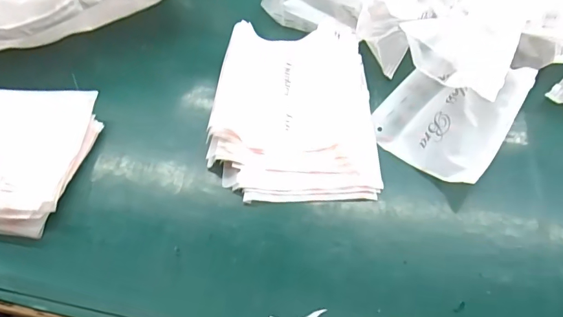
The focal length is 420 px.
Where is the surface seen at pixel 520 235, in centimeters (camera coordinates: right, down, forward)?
(24.0, 7.8, 42.4)

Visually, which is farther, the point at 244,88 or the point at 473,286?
the point at 244,88

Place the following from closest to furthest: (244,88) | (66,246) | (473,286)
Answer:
(473,286)
(66,246)
(244,88)

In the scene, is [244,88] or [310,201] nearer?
[310,201]

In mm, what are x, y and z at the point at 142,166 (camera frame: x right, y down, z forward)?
(-161, 9, 488)

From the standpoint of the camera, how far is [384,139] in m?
0.502

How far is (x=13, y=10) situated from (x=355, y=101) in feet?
1.424

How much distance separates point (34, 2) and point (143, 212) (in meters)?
0.301

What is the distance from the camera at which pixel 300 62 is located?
570 millimetres

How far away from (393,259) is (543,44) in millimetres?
354

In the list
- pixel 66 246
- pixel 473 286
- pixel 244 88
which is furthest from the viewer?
pixel 244 88

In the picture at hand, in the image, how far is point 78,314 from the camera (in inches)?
15.41

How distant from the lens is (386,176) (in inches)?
18.68

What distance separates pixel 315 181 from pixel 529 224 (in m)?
0.224

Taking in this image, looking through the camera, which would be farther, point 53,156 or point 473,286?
point 53,156

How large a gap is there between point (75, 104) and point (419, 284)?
0.436 m

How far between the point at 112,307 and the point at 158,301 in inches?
1.66

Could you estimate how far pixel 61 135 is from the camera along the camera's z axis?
19.19 inches

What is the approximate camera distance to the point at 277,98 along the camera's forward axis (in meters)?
0.537

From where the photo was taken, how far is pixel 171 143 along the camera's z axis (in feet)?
1.681

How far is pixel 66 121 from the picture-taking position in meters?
0.499

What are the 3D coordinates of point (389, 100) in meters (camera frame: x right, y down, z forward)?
(0.133, -0.071, 0.520)

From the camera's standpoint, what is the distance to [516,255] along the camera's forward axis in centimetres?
41.1
